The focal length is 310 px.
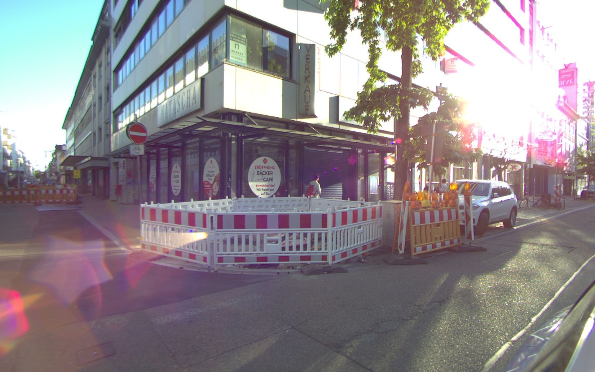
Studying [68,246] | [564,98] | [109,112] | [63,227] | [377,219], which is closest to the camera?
[377,219]

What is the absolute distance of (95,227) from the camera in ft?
35.7

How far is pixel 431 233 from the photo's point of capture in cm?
672

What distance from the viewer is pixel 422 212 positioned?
6.62 m

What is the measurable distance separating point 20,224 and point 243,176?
8.79 m

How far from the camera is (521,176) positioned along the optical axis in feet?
98.2

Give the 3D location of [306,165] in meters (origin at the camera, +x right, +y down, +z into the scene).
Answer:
(0.50, -0.67, 12.22)

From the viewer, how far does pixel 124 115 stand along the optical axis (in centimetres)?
2111

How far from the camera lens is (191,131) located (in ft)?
31.3

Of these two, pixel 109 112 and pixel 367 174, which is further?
pixel 109 112

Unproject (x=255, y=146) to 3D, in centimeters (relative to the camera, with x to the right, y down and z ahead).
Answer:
(-243, -222, 1971)

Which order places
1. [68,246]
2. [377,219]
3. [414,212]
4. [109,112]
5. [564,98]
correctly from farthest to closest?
[564,98] → [109,112] → [68,246] → [377,219] → [414,212]

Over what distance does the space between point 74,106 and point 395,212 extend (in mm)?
60109

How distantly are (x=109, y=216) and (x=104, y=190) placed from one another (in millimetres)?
16412

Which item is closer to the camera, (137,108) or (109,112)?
(137,108)

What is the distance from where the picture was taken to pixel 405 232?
7.26 metres

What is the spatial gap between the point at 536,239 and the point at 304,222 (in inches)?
294

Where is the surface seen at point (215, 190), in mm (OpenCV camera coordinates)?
(-2743, 279, 10787)

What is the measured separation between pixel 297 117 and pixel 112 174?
19120 mm

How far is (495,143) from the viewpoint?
2402 centimetres

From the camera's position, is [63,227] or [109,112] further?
[109,112]

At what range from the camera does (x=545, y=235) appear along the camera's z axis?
9.40 m

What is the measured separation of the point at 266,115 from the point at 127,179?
13901mm
